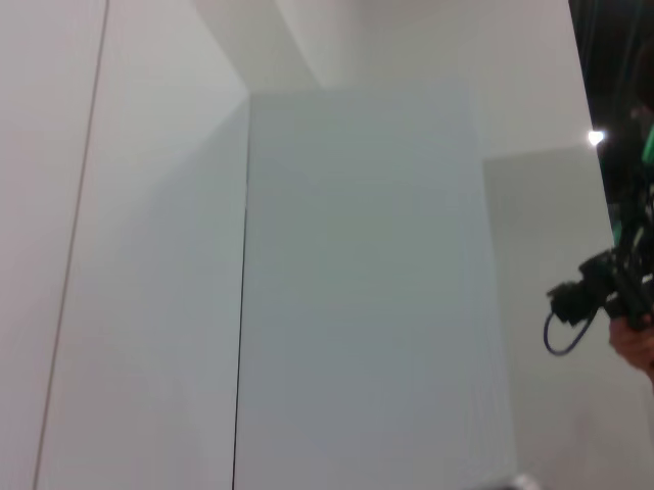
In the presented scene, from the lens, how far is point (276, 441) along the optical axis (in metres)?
0.882

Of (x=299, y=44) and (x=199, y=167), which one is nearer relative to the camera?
(x=199, y=167)

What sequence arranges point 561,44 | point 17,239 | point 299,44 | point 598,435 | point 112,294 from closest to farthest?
point 17,239, point 112,294, point 299,44, point 598,435, point 561,44

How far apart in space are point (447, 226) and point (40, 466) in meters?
0.658

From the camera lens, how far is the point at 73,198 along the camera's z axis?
1.978 ft

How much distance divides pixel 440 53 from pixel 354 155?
4.976 ft

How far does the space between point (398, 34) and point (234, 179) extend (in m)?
1.680

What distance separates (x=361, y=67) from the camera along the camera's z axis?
2.305m

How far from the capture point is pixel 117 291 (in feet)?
2.148

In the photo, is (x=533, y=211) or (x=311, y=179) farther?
(x=533, y=211)

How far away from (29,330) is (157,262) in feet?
0.737

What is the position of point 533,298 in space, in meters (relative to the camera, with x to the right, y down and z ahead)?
(0.678, 0.161, 1.988)

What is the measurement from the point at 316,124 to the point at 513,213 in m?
1.217

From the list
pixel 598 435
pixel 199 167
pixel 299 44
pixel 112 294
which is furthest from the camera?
pixel 598 435

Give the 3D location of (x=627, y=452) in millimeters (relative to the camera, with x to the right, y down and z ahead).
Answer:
(881, 588, 1799)

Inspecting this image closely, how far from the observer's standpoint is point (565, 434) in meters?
1.838

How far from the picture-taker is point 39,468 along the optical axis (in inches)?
20.53

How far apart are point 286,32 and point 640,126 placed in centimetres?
508.3

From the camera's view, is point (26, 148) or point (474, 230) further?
point (474, 230)

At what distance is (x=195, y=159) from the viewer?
0.871 metres

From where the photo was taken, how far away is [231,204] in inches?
38.36

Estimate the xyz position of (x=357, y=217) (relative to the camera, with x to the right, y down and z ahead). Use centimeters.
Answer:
(5.9, -4.8, 99.5)

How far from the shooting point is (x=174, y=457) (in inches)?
28.66
